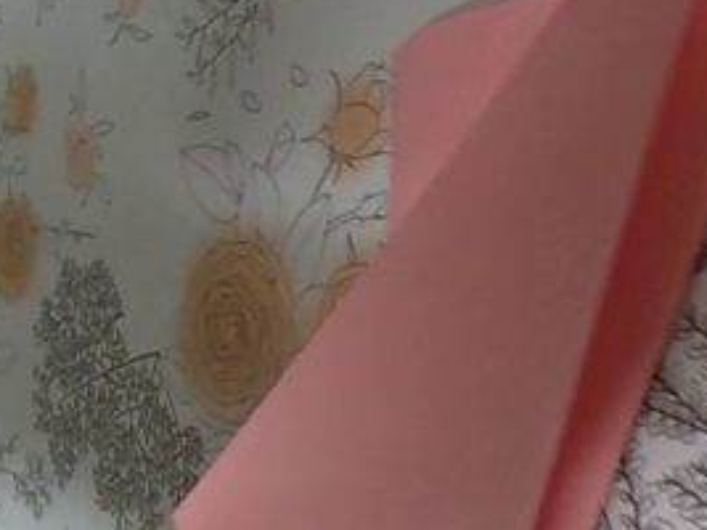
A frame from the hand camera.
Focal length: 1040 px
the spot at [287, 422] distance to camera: 5 in
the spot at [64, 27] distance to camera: 11 in
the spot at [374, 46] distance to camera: 8 in
